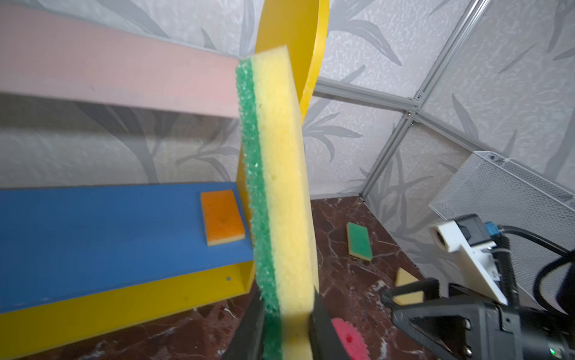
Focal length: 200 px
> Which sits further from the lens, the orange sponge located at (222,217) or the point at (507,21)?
The farther one is the point at (507,21).
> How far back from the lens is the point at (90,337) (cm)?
Somewhere near 34.2 centimetres.
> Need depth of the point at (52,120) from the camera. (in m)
The camera is 0.392 metres from the point at (52,120).
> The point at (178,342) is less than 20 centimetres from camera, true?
No
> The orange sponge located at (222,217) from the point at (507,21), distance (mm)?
Roughly 837 millimetres in a straight line.
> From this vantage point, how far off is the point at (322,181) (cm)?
80.7 centimetres or so.
